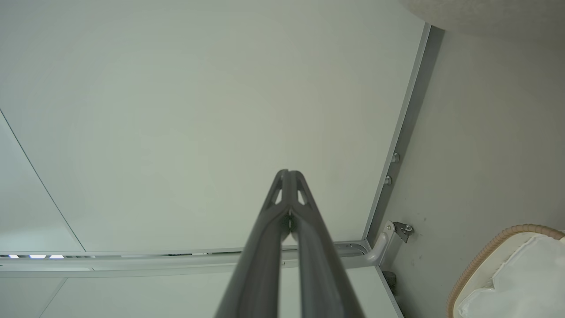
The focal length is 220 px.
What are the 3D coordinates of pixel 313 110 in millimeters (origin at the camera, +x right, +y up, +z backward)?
(91, 140, -633)

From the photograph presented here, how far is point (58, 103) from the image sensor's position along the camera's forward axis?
544 millimetres

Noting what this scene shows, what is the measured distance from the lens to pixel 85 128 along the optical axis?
58.5 cm

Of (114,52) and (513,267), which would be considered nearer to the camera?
(513,267)

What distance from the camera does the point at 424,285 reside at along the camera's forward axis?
0.662 m

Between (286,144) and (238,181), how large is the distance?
208 millimetres

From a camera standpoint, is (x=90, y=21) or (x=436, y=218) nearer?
(x=90, y=21)

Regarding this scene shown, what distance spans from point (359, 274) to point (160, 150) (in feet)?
2.600

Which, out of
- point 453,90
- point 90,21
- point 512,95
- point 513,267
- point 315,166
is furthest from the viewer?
point 315,166

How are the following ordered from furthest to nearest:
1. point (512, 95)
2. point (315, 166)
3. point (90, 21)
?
1. point (315, 166)
2. point (90, 21)
3. point (512, 95)

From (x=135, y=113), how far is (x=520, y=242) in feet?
2.741

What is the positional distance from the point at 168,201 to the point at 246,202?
0.864 ft

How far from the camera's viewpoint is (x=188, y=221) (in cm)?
78.2

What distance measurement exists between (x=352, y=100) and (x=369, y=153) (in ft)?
0.644

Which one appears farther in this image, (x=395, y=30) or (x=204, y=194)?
(x=204, y=194)

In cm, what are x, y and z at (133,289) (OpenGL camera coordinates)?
(-49.0, -43.2, -69.3)

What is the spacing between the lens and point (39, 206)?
679mm

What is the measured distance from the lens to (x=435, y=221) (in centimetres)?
62.2

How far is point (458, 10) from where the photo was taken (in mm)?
211

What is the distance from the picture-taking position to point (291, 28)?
0.527 meters

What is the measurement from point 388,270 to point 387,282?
0.066 m

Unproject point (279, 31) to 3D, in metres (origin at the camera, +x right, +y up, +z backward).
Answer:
(-0.008, 0.313, -0.528)

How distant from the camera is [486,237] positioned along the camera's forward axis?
46.7 centimetres
